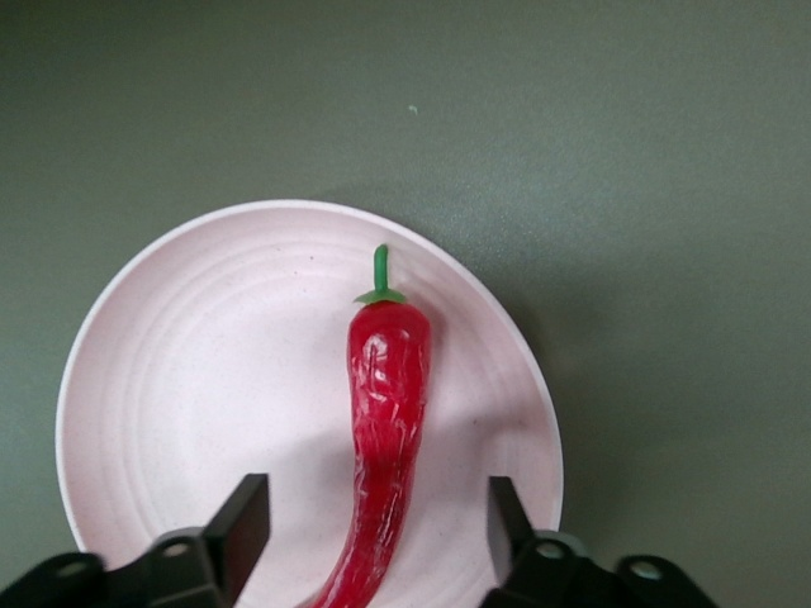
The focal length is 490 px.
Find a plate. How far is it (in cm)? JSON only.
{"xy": [204, 379], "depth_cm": 20.3}
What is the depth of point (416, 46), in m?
0.187
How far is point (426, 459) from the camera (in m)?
0.193
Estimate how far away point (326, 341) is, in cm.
19.5
